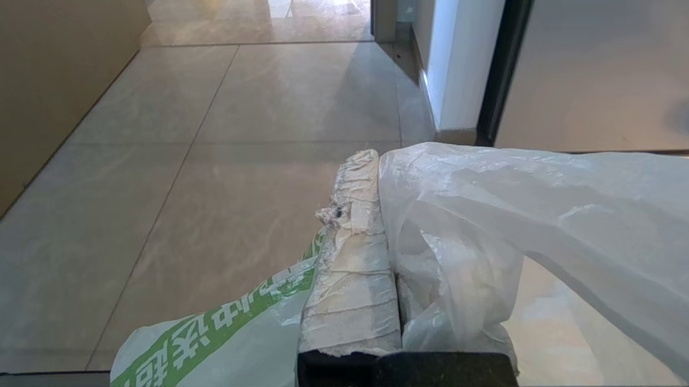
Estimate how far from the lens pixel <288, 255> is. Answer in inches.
35

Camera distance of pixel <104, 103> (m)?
1.34

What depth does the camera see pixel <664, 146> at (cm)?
104

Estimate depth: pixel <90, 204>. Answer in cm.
102

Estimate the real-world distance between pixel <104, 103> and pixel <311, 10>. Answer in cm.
97

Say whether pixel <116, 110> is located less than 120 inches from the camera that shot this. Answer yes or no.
yes

